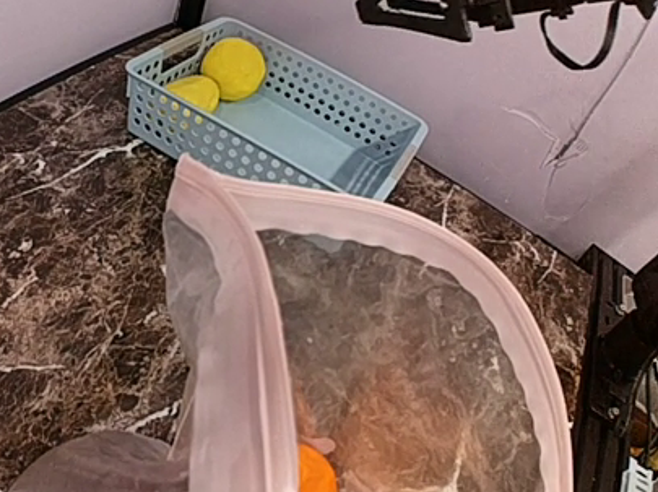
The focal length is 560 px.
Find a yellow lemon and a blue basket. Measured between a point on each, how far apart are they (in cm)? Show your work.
Yellow lemon: pixel (233, 62), depth ≈ 64.6 cm
Blue basket: pixel (316, 130), depth ≈ 69.8 cm
Gap across the image ≈ 12.7 cm
Depth gap = 69.8 − 64.6 = 5.2 cm
Total distance = √(gap across the image² + depth gap²) = √(12.7² + 5.2²) = 13.7 cm
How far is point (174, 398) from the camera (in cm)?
41.1
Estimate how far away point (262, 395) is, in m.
0.09
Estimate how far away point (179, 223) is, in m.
0.14
